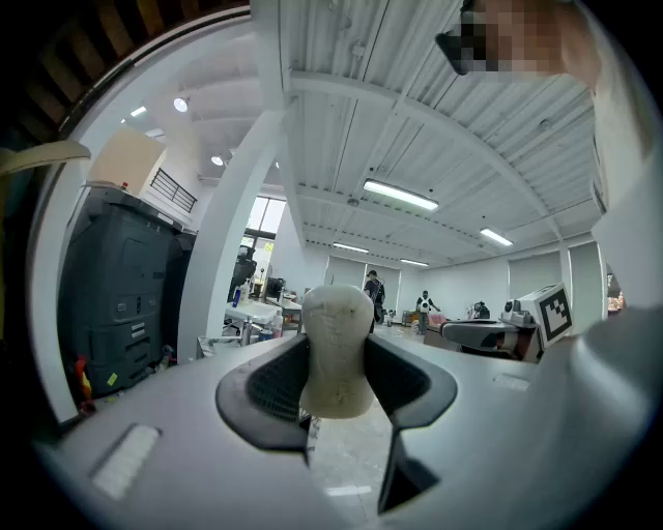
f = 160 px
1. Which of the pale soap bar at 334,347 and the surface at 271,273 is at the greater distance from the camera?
The surface at 271,273 is farther.
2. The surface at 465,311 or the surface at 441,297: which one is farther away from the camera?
Looks like the surface at 441,297.
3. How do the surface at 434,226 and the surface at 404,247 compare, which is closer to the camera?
I'd say the surface at 434,226.
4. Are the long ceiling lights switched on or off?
The long ceiling lights are switched on.
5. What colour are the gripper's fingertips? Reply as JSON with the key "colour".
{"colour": "black"}
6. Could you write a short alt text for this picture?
Fisheye view of a gripper holding a pale, rounded object in a bright white room with people in the background.
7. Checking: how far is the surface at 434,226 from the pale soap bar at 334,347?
I'd say 3.70 m.
